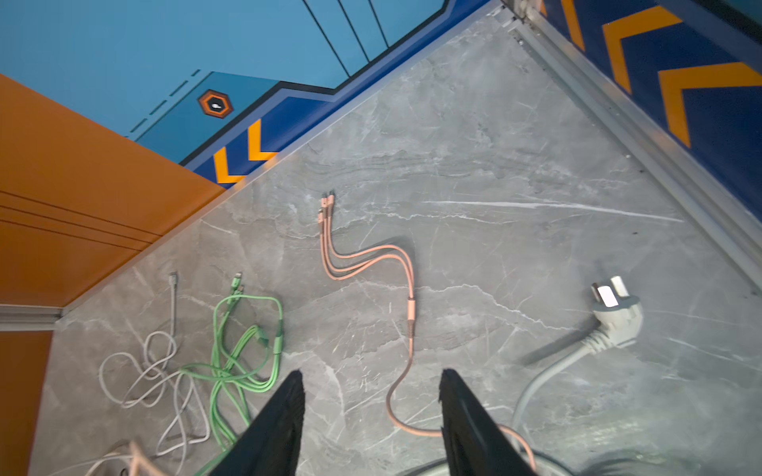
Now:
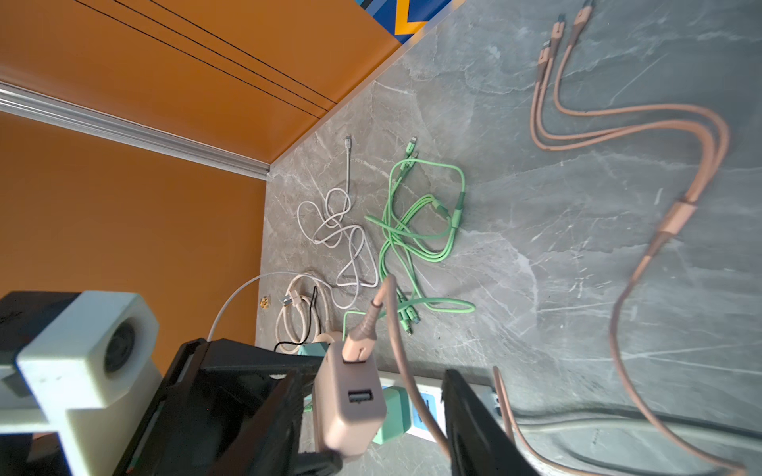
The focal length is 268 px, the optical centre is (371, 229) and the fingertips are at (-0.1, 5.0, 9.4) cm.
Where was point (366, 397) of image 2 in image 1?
out of view
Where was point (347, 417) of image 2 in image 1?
out of view
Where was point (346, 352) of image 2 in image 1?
out of view
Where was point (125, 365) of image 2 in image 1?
out of view
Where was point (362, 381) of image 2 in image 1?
out of view
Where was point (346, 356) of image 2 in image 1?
out of view
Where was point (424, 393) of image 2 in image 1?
out of view
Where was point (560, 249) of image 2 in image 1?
[350, 355]
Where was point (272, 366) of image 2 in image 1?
out of view
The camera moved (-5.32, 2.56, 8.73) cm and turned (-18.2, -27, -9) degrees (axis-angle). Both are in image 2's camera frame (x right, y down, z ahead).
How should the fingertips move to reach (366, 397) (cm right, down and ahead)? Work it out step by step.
Same point in image 1: out of view, so can't triangulate
Depth by eye ≈ 12.9 cm
Right of the camera ≈ -0.3 cm
Down from the camera ≈ 7.6 cm
Offset = (right, down, depth) − fingertips = (-0.3, 7.6, 12.9) − (-0.1, 5.0, 9.4) = (-0.2, 2.6, 3.5) cm
Between the fingers? no
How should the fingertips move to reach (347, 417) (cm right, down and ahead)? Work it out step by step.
Same point in image 1: out of view, so can't triangulate
Depth by eye ≈ 11.9 cm
Right of the camera ≈ -1.1 cm
Down from the camera ≈ 7.8 cm
Offset = (right, down, depth) − fingertips = (-1.1, 7.8, 11.9) − (-0.1, 5.0, 9.4) = (-1.0, 2.8, 2.5) cm
Between the fingers? no
